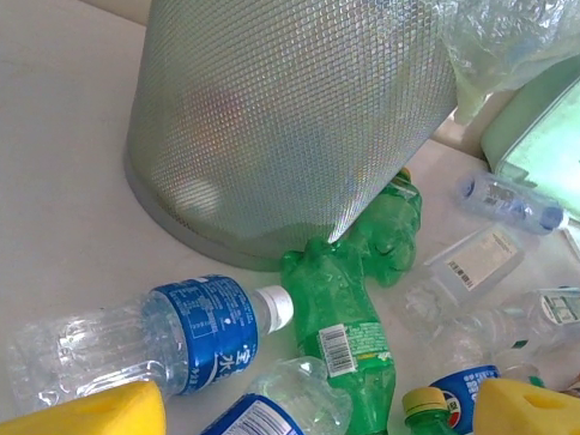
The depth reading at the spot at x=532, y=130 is 640 millimetres.
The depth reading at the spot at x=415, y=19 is 223 millimetres.
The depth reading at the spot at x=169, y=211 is 357 millimetres.
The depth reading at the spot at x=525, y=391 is 81 millimetres.
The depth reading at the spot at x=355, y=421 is 295 millimetres.
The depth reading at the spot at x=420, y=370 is 387 millimetres.
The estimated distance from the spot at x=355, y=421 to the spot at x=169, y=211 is 198 millimetres.
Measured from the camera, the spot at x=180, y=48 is 282 millimetres away.
